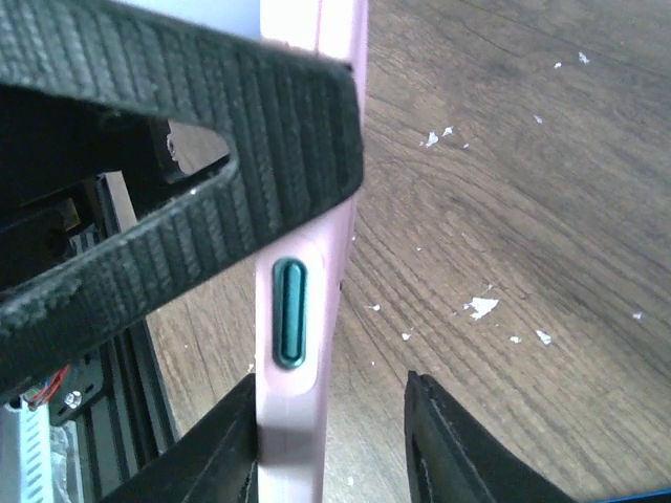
[request] Quick one: depth of the oval dark-green side button at x=288, y=315?
A: 6.7 cm
B: 9.6 cm
C: 4.7 cm
D: 3.3 cm
[reply] A: 6.7 cm
[request] I'm trying to figure out if the spot at pixel x=189, y=367 or the spot at pixel x=511, y=228 is closer to the camera. Which?
A: the spot at pixel x=189, y=367
B: the spot at pixel x=511, y=228
[reply] B: the spot at pixel x=511, y=228
[request] Tell me the distance between the camera and the spot at pixel x=439, y=153.
A: 13.0 cm
B: 21.6 cm
C: 59.4 cm
D: 35.8 cm
[reply] D: 35.8 cm
[request] Using depth, how far is the oval dark-green side button at x=288, y=315 from the spot at pixel x=189, y=367?
A: 73.4 cm
B: 33.5 cm
C: 160.9 cm
D: 15.3 cm
[reply] B: 33.5 cm
[request] Distance, the spot at pixel x=466, y=320 to the spot at pixel x=620, y=223?
A: 7.0 cm
B: 4.1 cm
C: 12.1 cm
[reply] C: 12.1 cm
